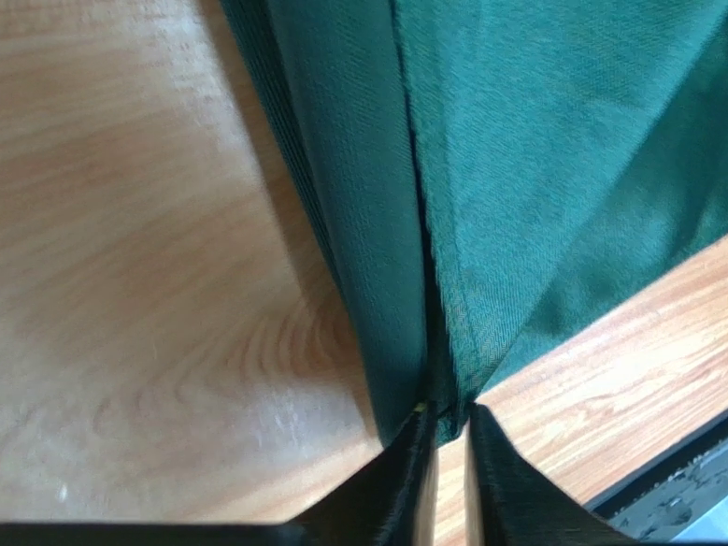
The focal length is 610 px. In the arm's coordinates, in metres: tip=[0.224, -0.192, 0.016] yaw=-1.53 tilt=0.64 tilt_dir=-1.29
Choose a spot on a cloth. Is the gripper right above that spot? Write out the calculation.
Cloth: pixel (535, 143)
Going straight down, the gripper lands at: (449, 417)
Offset right in the picture ≈ 0.027 m
Offset up in the picture ≈ 0.061 m
Picture right, in the arm's axes = (cos(yaw), sin(yaw)) = (cos(-1.53), sin(-1.53)) = (0.041, -0.999)
Picture up, in the arm's axes = (-sin(yaw), cos(yaw)) = (0.999, 0.041)
Move = offset right × picture right + offset up × picture up = 0.027 × (0.041, -0.999) + 0.061 × (0.999, 0.041) = (0.062, -0.024) m
Target = tip + move = (0.224, -0.192) + (0.062, -0.024) = (0.286, -0.216) m
Length of the move = √(0.062² + (-0.024)²) = 0.066 m
Lined up (within 0.02 m)? 0.066 ≥ 0.02, so no
